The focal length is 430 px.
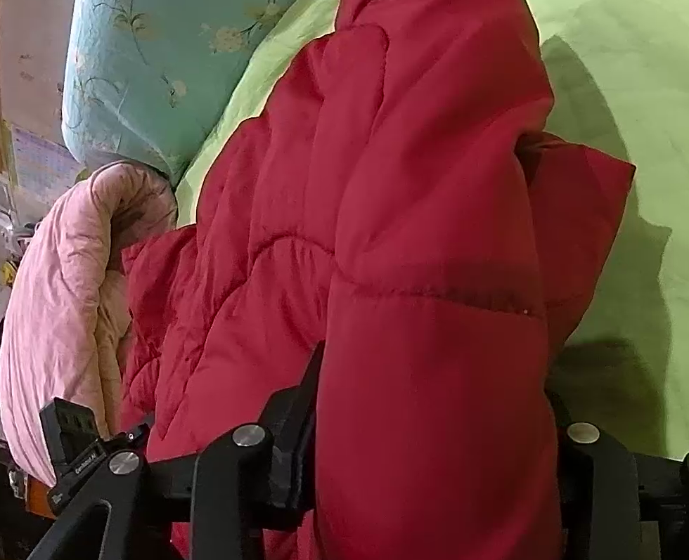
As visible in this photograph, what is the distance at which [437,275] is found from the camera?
0.08 metres

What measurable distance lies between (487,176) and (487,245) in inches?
0.60

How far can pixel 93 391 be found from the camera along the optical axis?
2.191ft

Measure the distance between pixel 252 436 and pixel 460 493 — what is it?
0.04 m

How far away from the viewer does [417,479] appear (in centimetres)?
6.6

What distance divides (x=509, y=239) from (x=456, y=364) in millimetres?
27

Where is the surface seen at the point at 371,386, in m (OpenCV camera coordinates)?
(0.005, 0.019, 0.076)

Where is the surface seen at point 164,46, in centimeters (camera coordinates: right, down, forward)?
(-28.7, -33.8, 54.7)

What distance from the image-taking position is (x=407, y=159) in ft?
0.29

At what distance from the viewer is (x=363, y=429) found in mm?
74

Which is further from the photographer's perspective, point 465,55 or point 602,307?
point 602,307

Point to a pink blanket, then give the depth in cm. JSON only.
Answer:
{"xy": [65, 299], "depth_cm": 69.0}

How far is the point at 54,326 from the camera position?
67.6 cm

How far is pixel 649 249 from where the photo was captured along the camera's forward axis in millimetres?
115

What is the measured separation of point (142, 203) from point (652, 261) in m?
0.94

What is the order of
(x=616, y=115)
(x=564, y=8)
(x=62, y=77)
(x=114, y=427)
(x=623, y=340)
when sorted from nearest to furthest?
(x=623, y=340)
(x=616, y=115)
(x=564, y=8)
(x=114, y=427)
(x=62, y=77)

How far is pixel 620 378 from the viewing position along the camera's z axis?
0.11 m

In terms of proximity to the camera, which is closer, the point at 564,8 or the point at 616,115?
the point at 616,115
